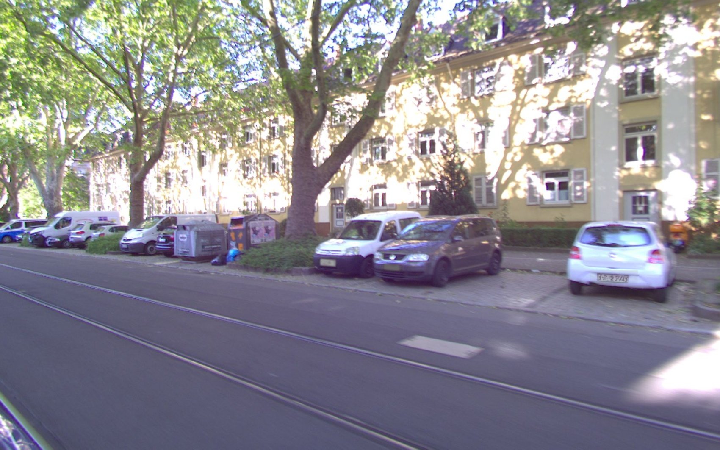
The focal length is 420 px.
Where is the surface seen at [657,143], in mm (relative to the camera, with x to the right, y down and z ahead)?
(15044, -4045, 22128)

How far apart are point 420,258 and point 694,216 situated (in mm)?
12685

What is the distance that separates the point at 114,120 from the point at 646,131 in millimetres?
41650

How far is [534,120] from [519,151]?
1608mm

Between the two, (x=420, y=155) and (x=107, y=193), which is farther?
(x=107, y=193)

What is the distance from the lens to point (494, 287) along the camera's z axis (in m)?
9.54

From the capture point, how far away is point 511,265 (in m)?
12.7

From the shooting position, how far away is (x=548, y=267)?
12206 mm

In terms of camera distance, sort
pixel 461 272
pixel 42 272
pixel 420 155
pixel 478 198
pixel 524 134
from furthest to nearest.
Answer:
pixel 420 155
pixel 478 198
pixel 524 134
pixel 42 272
pixel 461 272

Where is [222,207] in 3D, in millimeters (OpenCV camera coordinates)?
(-12588, -1552, 38093)

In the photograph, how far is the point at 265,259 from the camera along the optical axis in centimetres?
1309

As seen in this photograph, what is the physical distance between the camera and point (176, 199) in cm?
4265

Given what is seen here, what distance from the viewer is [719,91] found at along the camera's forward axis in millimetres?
17049

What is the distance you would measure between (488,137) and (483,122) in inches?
122

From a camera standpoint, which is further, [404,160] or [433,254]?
[404,160]

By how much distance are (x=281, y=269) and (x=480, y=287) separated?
18.8ft

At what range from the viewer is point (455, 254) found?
10218 mm

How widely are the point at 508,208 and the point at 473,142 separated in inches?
179

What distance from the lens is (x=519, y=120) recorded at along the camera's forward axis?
70.9 ft

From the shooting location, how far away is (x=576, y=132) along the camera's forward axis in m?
20.0

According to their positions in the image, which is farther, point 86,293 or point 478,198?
point 478,198

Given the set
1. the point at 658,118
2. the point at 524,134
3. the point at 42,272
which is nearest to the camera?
the point at 42,272

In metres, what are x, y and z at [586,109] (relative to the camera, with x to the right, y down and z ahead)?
(10.36, -5.14, 19.81)
